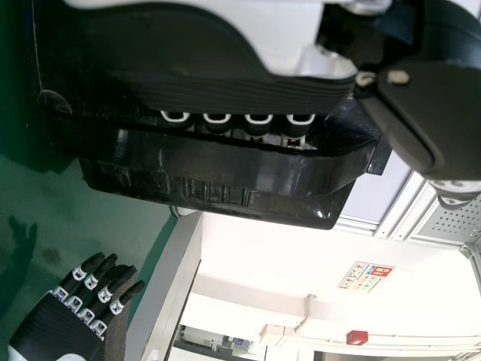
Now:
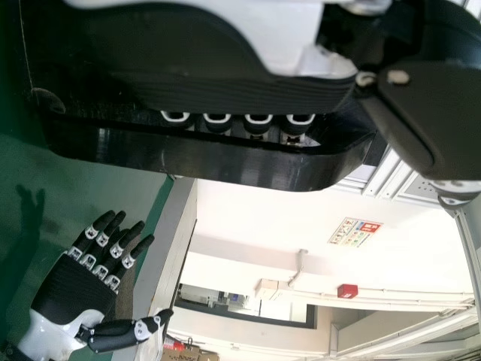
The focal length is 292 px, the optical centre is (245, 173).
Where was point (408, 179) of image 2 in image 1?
[422, 219]
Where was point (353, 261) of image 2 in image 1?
[363, 306]
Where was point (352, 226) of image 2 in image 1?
[363, 270]
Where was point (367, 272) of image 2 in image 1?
[378, 318]
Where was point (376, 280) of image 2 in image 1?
[387, 325]
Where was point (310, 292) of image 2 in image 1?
[318, 339]
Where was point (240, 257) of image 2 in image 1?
[245, 301]
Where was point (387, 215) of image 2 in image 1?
[399, 258]
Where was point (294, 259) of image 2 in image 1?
[301, 305]
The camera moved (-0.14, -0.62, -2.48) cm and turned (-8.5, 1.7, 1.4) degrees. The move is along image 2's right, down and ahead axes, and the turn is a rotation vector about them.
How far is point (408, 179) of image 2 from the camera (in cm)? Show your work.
In image 1: (422, 219)
Lens distortion: too large to triangulate
Estimated depth: about 79.4 cm
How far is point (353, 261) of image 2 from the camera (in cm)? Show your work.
In image 1: (363, 306)
Lens distortion: too large to triangulate
Estimated depth: about 117.3 cm
